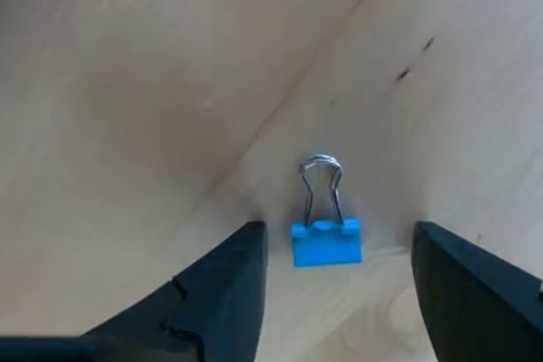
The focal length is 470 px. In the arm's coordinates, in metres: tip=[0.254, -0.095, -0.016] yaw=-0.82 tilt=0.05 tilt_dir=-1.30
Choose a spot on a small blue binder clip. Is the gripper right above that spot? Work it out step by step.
Small blue binder clip: at (326, 237)
Where the gripper would land: (327, 242)
Offset right in the picture ≈ -0.001 m
Offset up in the picture ≈ 0.004 m
Picture right, in the arm's axes = (cos(yaw), sin(yaw)) = (cos(-0.82), sin(-0.82)) = (0.682, -0.731)
Picture up, in the arm's axes = (-sin(yaw), cos(yaw)) = (0.731, 0.682)
Move = offset right × picture right + offset up × picture up = -0.001 × (0.682, -0.731) + 0.004 × (0.731, 0.682) = (0.002, 0.003) m
New position = tip + move = (0.254, -0.095) + (0.002, 0.003) = (0.256, -0.092) m
Length of the move = √(0.002² + 0.003²) = 0.004 m
Lined up (within 0.02 m)? 0.004 < 0.02, so yes
